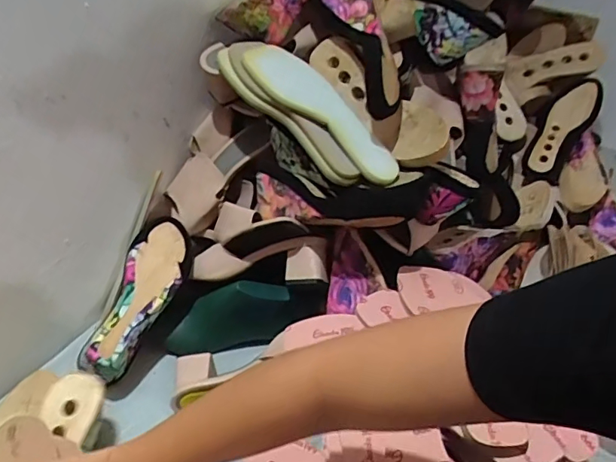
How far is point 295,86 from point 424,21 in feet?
0.767

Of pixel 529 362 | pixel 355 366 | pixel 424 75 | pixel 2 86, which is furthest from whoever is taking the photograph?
pixel 424 75

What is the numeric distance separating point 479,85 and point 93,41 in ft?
1.670

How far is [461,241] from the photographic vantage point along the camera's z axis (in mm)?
715

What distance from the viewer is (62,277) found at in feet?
2.135

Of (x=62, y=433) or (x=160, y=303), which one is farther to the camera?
(x=160, y=303)

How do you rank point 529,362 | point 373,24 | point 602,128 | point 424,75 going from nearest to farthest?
1. point 529,362
2. point 373,24
3. point 424,75
4. point 602,128

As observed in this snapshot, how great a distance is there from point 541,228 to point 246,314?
0.471 meters

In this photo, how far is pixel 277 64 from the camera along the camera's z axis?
2.133ft

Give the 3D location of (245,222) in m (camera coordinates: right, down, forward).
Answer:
(-0.080, -0.011, 0.638)

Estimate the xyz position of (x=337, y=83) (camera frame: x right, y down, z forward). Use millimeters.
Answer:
(40, -198, 678)

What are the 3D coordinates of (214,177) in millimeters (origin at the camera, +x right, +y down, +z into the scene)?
(-130, -74, 700)

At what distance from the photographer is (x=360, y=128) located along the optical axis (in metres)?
0.636

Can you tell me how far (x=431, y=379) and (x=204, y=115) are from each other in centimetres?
56.7

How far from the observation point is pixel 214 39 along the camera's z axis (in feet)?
2.390

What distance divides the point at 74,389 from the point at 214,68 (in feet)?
1.412

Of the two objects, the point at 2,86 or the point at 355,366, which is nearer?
the point at 355,366

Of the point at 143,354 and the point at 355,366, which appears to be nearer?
the point at 355,366

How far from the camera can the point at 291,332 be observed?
0.595 metres

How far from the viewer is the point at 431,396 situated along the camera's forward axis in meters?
0.297

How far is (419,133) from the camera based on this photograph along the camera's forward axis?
0.630 metres

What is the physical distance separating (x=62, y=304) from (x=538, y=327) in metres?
0.597

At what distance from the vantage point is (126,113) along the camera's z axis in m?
0.643
